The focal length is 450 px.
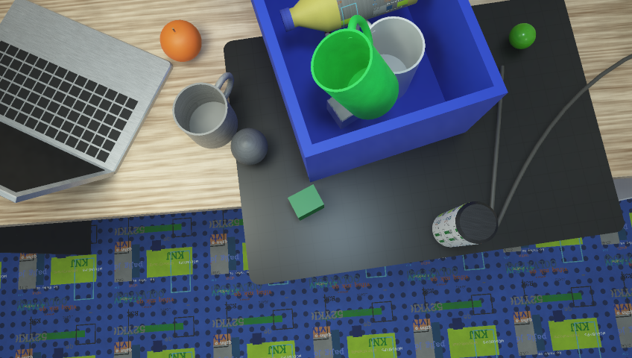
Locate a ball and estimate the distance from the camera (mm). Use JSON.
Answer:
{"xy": [249, 146], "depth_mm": 659}

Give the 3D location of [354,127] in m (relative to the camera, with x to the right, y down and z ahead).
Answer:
(0.061, -0.082, 0.715)

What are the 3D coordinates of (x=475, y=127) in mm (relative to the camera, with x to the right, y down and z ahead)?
(254, -83, 714)

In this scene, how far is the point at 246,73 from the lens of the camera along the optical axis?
740 mm

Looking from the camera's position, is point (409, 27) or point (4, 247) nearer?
point (409, 27)

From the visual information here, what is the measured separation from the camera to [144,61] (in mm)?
736

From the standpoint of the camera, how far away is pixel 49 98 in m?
0.728

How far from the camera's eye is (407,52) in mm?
692

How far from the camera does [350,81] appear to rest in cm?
62.0

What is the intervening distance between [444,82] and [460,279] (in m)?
0.979

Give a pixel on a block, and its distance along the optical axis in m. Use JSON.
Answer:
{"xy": [306, 202], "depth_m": 0.654}

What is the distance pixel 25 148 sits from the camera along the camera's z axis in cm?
65.8

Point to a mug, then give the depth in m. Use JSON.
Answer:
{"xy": [349, 66], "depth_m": 0.595}

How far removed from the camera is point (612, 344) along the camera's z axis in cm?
145.0

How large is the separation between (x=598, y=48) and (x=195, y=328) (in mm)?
1351

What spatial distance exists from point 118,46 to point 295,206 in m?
0.405

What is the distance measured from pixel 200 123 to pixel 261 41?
0.172 meters

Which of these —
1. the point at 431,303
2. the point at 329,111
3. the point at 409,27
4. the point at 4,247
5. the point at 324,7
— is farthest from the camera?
the point at 431,303

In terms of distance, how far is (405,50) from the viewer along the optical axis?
27.27 inches
